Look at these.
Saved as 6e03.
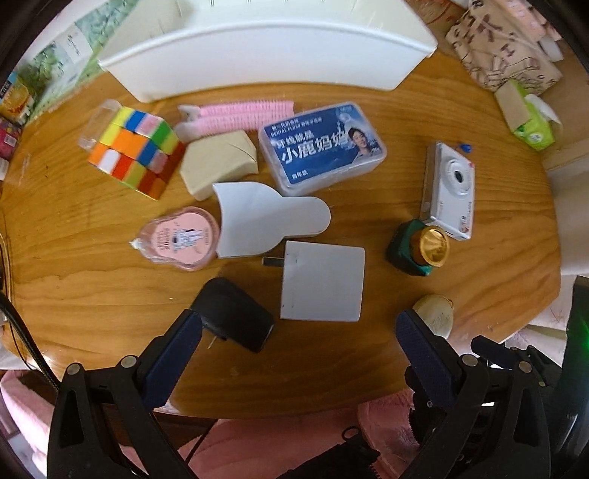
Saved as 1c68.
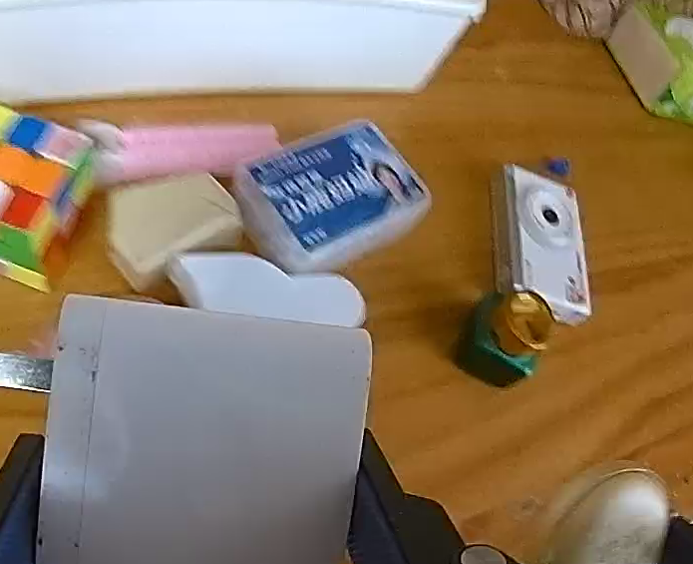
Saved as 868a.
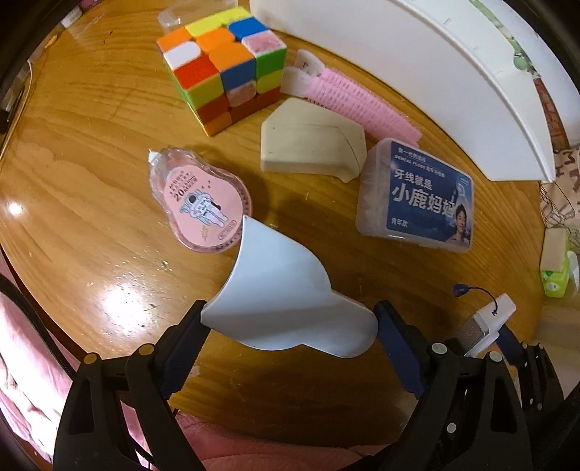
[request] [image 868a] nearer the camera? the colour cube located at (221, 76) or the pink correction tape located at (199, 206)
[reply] The colour cube
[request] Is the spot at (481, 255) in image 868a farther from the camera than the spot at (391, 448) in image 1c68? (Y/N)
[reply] N
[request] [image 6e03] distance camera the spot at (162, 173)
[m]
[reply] 0.162 meters
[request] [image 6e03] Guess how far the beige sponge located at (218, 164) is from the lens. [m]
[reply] 0.163 meters
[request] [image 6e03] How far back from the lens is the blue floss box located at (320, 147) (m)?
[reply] 0.161 meters
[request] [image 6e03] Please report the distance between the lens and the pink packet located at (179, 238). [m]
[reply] 0.162 meters
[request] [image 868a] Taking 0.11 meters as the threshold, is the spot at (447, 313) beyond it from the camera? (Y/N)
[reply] Y
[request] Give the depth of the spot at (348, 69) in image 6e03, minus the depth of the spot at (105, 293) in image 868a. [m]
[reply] 0.059 meters
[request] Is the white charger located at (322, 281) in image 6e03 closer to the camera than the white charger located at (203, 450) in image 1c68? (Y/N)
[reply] N
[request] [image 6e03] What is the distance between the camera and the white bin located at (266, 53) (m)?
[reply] 0.149 meters
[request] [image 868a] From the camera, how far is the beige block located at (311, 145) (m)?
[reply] 0.109 meters
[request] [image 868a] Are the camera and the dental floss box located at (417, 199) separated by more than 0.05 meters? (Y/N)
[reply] Y
